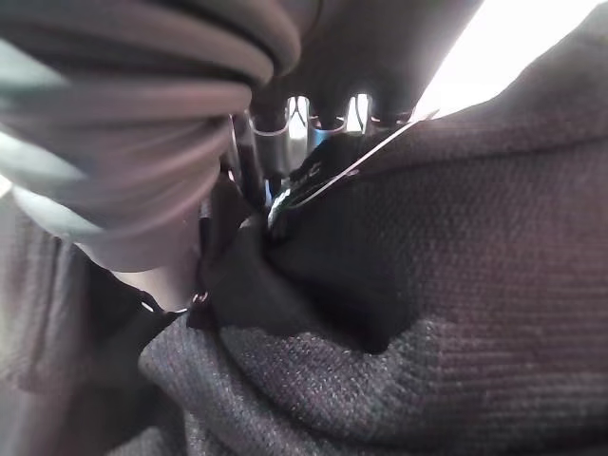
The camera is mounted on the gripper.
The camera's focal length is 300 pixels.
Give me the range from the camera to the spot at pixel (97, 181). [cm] The camera is 5.6 cm from the spot at pixel (97, 181).
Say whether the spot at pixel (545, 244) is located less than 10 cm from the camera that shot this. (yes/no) yes
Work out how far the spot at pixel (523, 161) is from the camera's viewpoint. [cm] Approximately 6.5 cm.
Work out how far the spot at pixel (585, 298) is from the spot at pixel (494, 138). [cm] Roughly 4.0 cm.
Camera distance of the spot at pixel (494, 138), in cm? About 6.4 cm from the camera.
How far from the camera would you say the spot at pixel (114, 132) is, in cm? Estimated at 5.3 cm.
